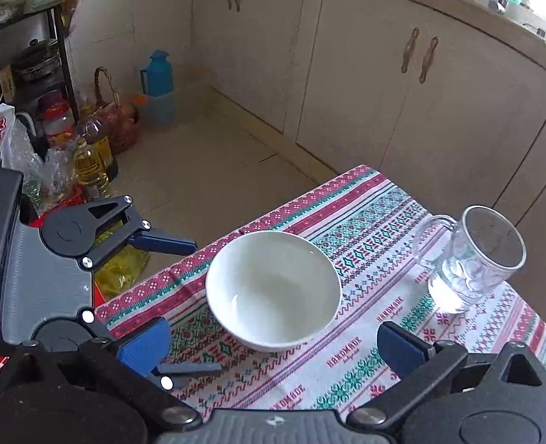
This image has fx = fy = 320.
**Question:** What is the range offset of the spot at (206, 257) behind the spot at (332, 353)?
**Answer:** 6.0 centimetres

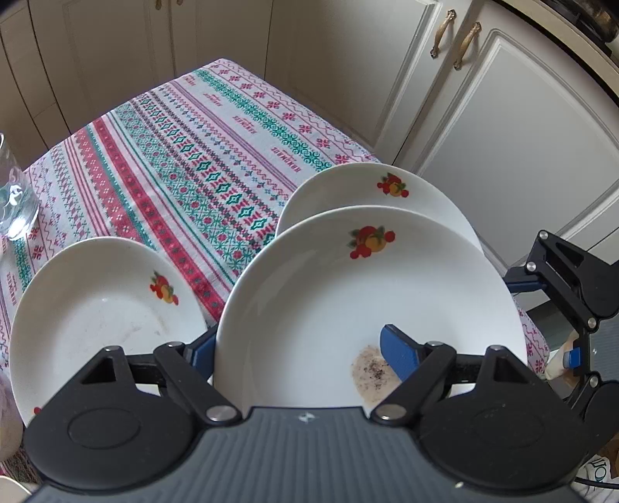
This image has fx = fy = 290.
**Question:** What is the range offset of the spot at (483, 187) behind the spot at (105, 218)?
**Answer:** 44.0 centimetres

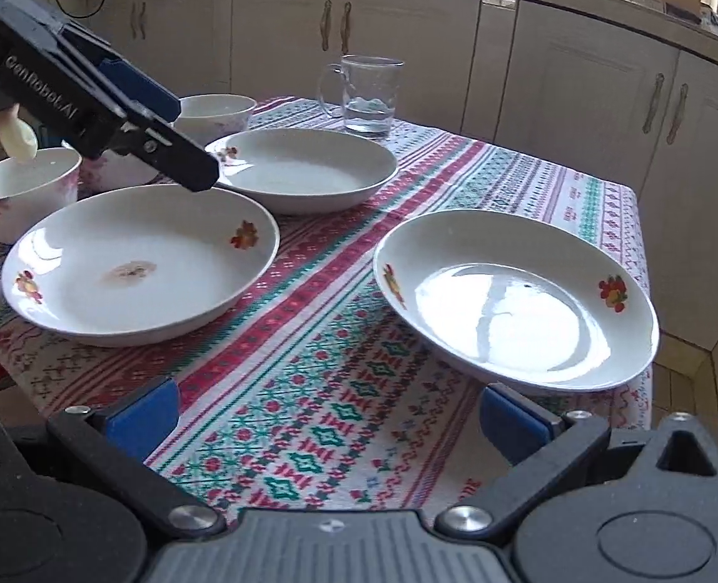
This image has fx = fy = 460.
**Question:** What is the range offset of the spot at (67, 369) behind the spot at (406, 515)?
**Answer:** 15.9 centimetres

